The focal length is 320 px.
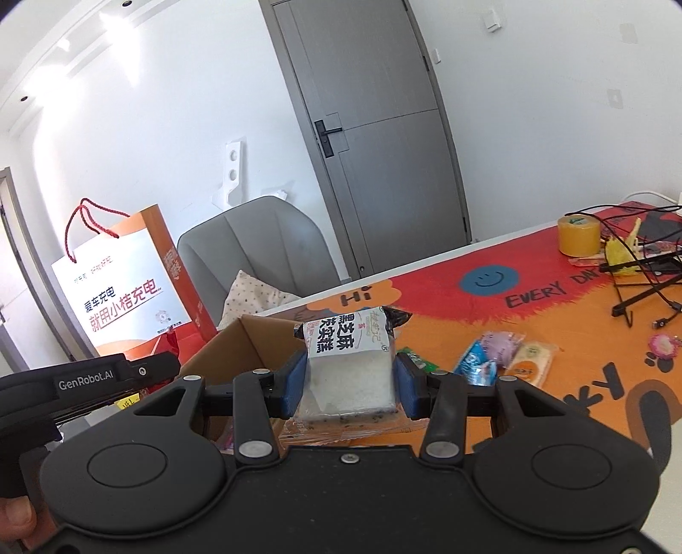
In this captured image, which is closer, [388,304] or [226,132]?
[388,304]

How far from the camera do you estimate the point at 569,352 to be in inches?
10.96

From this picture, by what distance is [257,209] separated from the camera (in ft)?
3.235

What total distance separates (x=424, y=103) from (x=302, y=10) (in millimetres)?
975

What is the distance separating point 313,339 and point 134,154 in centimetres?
221.5

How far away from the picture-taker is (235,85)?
155.5 cm

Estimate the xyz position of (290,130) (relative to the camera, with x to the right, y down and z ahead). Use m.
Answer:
(-0.350, -0.888, 1.712)

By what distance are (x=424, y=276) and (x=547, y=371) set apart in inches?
11.59

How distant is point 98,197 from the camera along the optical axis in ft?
5.530

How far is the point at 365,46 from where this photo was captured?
1.526 meters

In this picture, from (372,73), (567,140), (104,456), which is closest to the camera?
(104,456)

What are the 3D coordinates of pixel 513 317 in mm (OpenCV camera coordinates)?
(207, 46, 365)

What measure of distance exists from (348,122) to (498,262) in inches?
61.07

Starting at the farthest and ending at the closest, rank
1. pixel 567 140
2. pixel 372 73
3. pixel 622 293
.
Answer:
1. pixel 372 73
2. pixel 567 140
3. pixel 622 293

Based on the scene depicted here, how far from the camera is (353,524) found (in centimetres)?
3.9

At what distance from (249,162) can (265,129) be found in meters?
0.223

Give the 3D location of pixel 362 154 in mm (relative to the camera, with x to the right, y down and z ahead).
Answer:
(74, -757, 1810)

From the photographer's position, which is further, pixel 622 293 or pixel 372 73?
pixel 372 73

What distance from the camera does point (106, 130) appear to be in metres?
1.512

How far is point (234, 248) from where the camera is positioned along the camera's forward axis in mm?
951

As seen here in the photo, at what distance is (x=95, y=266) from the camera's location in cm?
36.8

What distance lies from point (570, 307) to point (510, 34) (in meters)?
1.063

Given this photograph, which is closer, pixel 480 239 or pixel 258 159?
pixel 258 159
